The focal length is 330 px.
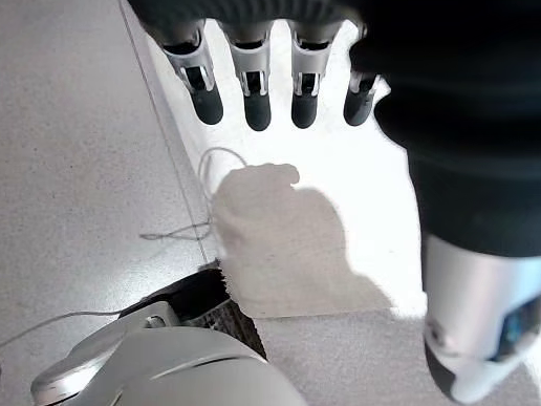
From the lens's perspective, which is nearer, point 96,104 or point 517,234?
point 517,234

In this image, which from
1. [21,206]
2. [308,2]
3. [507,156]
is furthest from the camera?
[21,206]

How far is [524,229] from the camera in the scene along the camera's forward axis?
0.061 metres

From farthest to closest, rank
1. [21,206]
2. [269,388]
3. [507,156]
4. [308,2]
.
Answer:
[21,206] > [269,388] > [308,2] > [507,156]

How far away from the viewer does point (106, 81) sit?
0.569 m

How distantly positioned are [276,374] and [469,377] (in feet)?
0.252

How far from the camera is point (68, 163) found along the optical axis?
20.83 inches

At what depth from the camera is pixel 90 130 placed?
0.546 meters

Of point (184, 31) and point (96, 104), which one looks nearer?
point (184, 31)

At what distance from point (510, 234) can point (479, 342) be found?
29 mm

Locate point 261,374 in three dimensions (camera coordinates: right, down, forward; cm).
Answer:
(-0.4, 6.9, 13.1)

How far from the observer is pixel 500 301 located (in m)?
0.069

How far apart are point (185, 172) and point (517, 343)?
19.48 inches

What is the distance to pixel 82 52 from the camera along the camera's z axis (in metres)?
0.584

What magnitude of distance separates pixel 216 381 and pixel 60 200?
50.1 cm

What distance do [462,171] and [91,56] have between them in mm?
678

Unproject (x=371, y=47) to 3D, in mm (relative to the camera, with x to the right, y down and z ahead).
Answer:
(20, -31, 66)

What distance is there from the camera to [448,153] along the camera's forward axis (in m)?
0.061

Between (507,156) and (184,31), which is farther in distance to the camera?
(184,31)

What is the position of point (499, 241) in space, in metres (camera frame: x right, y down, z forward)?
(0.044, 0.007, 0.064)

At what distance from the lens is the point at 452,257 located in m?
0.072

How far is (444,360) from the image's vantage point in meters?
0.083

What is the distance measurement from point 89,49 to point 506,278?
2.293ft
